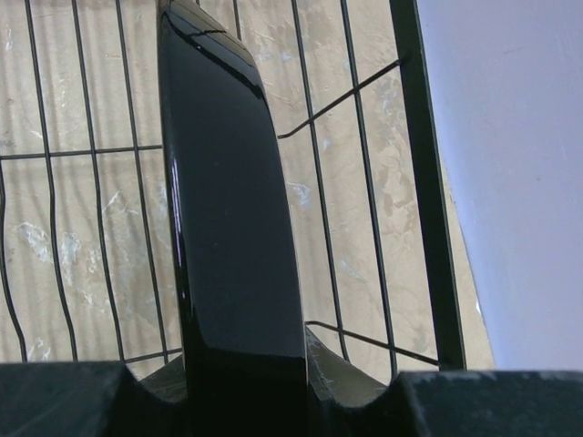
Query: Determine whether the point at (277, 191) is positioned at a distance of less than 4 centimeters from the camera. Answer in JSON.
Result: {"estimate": false}
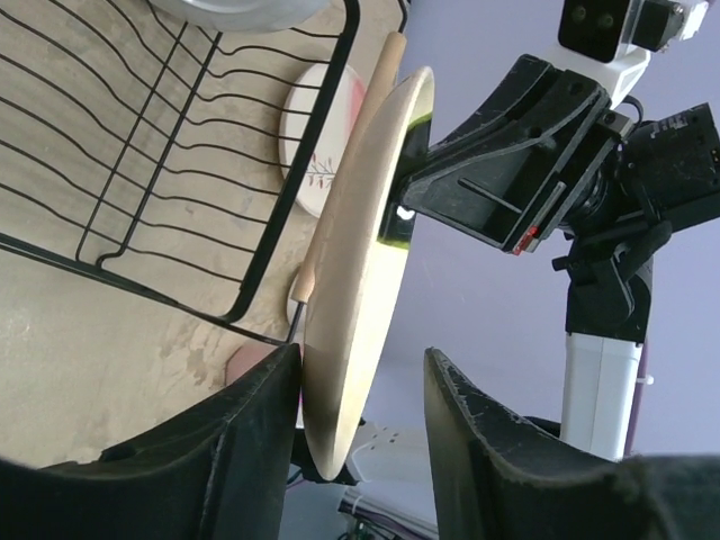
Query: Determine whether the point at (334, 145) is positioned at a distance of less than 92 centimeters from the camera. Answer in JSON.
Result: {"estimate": true}
